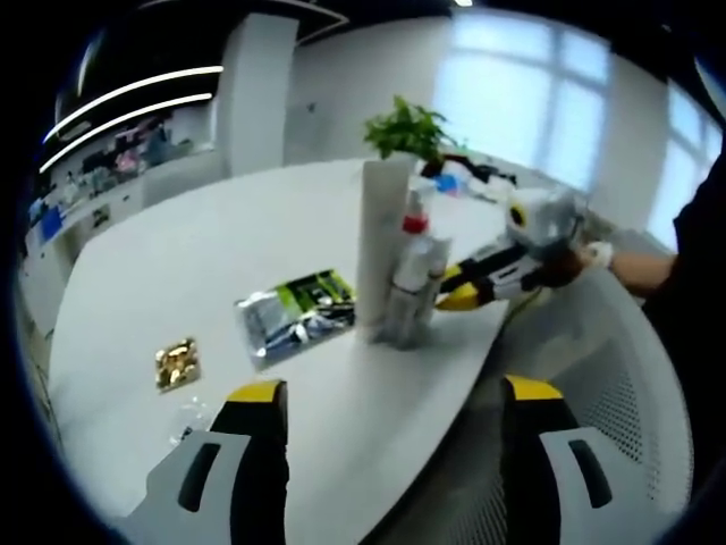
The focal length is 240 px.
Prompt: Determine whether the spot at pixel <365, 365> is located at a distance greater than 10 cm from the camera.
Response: Yes

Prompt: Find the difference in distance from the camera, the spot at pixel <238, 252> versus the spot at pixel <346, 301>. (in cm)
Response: 6.7 cm

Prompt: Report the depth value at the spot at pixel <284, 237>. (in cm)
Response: 43.2 cm

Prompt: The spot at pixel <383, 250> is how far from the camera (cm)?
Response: 19.8 cm

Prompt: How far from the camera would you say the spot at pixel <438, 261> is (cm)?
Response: 22.0 cm

